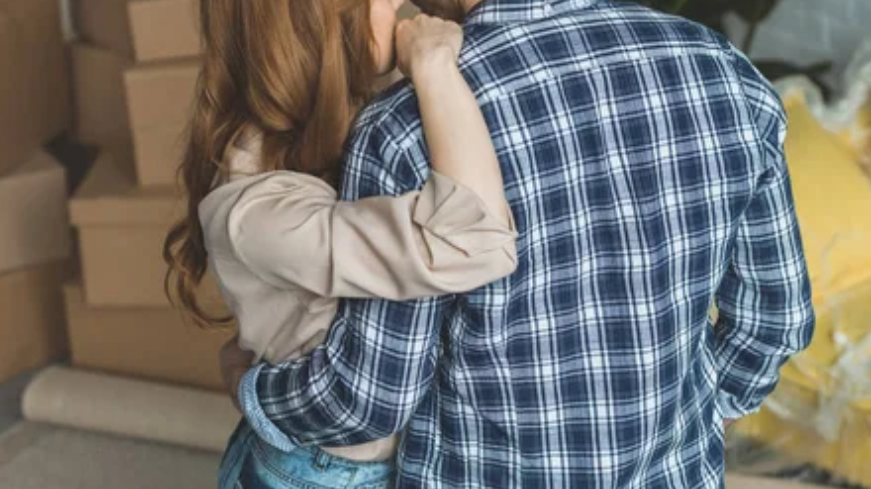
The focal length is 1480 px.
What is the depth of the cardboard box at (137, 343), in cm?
324.2
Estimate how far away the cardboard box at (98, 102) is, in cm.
348.8
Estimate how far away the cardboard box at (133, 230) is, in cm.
311.3
